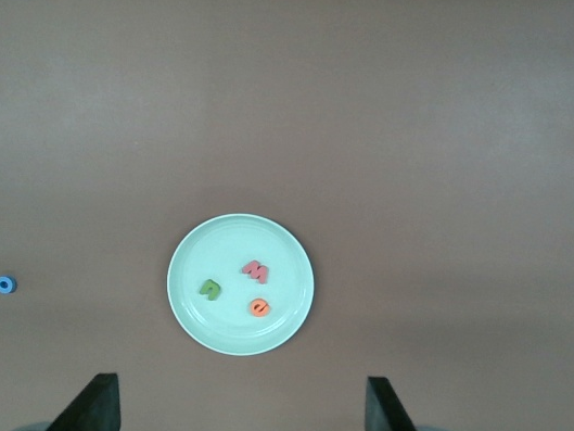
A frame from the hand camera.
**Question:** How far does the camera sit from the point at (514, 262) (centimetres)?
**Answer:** 58.8 cm

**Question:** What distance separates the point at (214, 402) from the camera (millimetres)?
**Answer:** 604 mm

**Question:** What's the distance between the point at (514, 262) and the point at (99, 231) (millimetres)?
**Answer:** 581 mm

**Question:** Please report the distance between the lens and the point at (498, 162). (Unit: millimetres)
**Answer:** 574 mm

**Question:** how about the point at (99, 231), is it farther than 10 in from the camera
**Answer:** yes

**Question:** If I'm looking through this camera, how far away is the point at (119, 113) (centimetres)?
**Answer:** 56.2 cm

